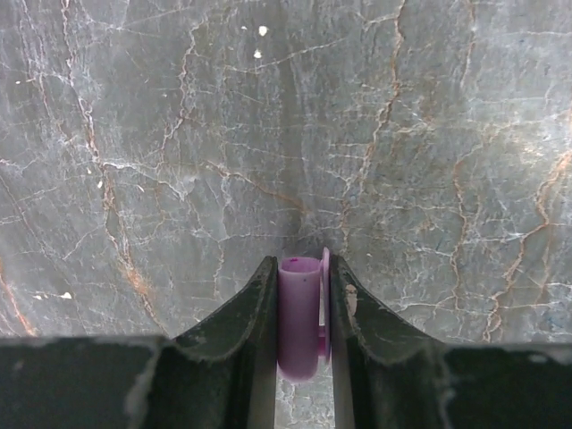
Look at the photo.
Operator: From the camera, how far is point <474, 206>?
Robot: Its depth is about 0.121 meters.
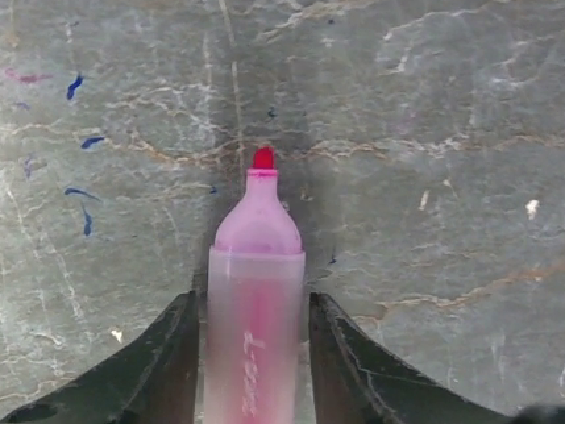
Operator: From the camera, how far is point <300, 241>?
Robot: Its depth is about 0.145 meters.
